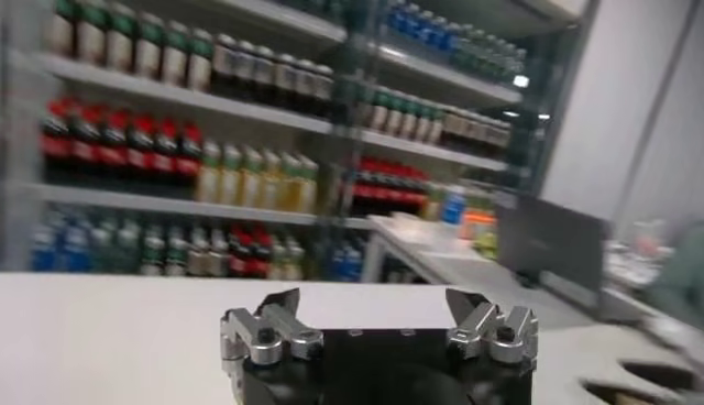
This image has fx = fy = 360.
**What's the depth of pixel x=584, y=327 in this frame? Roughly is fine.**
78 centimeters.

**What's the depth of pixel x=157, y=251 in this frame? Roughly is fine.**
122 centimeters.

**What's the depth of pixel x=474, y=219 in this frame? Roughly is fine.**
132 centimeters.

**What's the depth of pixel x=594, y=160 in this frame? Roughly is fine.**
284 centimeters.

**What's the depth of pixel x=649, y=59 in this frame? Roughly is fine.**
272 centimeters.

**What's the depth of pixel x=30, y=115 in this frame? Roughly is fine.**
99 centimeters.

